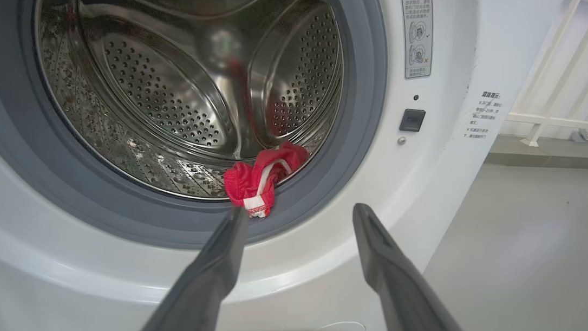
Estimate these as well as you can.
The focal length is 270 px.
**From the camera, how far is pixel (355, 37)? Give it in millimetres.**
Around 199 mm.

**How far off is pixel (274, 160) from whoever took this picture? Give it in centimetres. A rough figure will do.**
35 cm, roughly.

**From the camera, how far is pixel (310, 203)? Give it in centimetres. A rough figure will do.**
Around 28 cm.

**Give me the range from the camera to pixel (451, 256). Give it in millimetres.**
694 mm.

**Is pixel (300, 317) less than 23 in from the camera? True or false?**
True

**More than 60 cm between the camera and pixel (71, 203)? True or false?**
False

